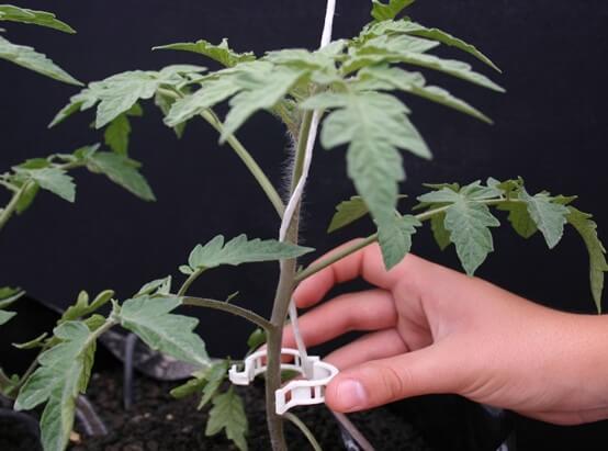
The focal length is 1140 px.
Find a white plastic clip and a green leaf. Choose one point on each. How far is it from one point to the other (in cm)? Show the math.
White plastic clip: pixel (292, 387), depth ≈ 47.5 cm
Green leaf: pixel (414, 58), depth ≈ 37.1 cm
Offset in the image plane ≈ 12.9 cm
Depth offset = 47.5 - 37.1 = 10.4 cm
Distance = sqrt(offset in the image plane^2 + depth offset^2) = sqrt(12.9^2 + 10.4^2) = 16.6 cm
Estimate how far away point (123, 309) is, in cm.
41.3
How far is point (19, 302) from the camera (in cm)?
63.9
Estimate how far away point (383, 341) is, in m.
0.637
